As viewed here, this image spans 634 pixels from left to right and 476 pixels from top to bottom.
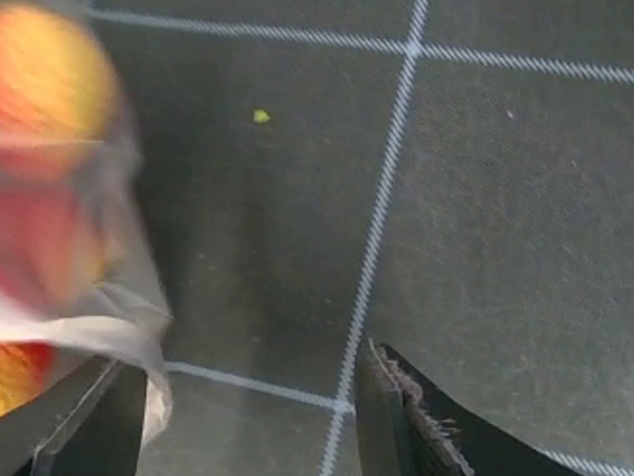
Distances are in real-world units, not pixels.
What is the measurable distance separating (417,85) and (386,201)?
0.035 meters

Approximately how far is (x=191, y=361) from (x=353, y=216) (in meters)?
0.067

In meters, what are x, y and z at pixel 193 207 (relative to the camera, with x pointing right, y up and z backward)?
(-0.039, 0.010, -0.237)

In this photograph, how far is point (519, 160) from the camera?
0.220 metres

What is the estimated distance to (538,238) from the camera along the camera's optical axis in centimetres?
21.8

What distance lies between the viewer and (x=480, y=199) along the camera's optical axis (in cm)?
22.1

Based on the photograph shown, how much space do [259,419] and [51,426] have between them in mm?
145

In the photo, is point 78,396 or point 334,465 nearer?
point 78,396

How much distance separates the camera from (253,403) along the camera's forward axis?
229mm

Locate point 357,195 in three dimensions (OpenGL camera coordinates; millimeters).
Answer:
(12, 12, -228)

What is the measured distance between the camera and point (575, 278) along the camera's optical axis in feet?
0.707

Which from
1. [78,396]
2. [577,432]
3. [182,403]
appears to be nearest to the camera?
[78,396]

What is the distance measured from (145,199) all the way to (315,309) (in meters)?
0.065

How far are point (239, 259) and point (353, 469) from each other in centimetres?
7.2

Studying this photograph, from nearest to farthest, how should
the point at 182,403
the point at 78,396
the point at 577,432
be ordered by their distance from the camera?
the point at 78,396
the point at 577,432
the point at 182,403

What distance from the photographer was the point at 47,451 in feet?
0.261

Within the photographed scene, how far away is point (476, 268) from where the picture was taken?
0.723 feet

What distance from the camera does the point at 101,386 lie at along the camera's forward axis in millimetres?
105

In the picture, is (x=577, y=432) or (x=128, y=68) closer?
(x=577, y=432)

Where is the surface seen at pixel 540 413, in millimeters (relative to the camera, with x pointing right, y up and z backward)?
(62, -49, -215)

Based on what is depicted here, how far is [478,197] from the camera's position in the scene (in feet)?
0.727

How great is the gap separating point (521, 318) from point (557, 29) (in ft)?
0.270

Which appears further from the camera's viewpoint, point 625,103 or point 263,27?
point 263,27
